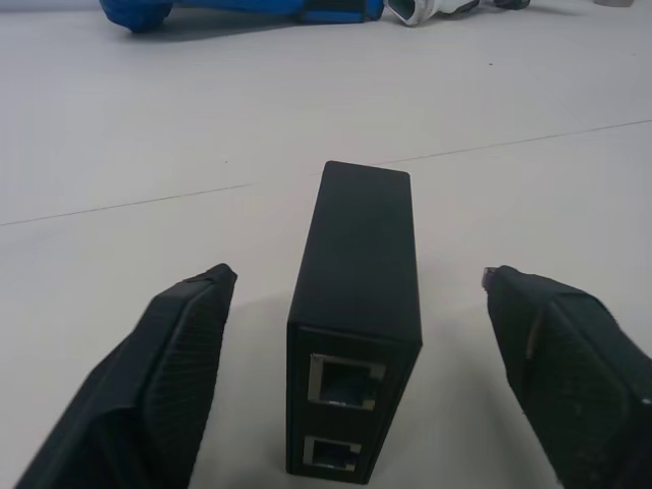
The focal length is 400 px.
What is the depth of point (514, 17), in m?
0.443
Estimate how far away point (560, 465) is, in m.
0.067
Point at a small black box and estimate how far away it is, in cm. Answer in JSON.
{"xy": [357, 306], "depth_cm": 7.1}
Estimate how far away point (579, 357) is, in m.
0.062
